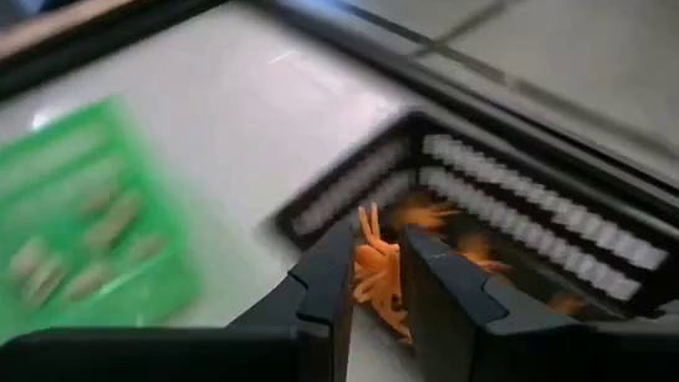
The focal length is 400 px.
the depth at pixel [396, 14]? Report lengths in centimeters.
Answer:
145.6
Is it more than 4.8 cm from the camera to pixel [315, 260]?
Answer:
Yep
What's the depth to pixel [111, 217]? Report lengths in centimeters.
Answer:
26.5
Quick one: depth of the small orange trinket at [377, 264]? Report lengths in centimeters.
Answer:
20.0
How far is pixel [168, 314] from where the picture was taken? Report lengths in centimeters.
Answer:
22.2
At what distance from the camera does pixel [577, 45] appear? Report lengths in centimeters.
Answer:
120.3
